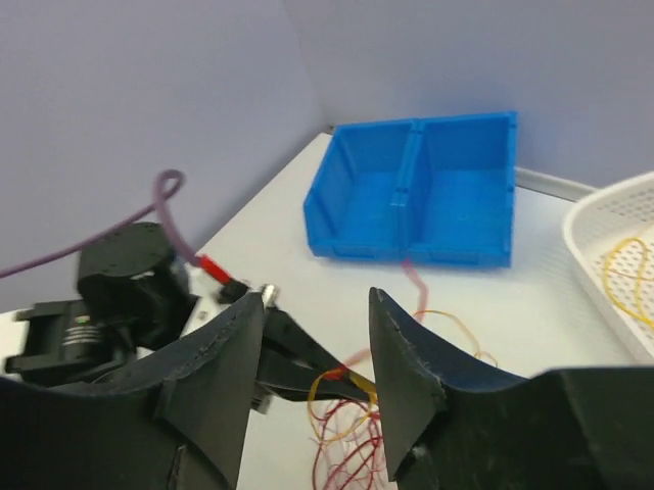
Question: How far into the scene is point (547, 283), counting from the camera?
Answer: It's 55.0 centimetres away.

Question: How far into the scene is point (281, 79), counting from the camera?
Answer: It's 83.0 centimetres away.

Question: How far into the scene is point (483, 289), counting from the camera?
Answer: It's 57.3 centimetres away.

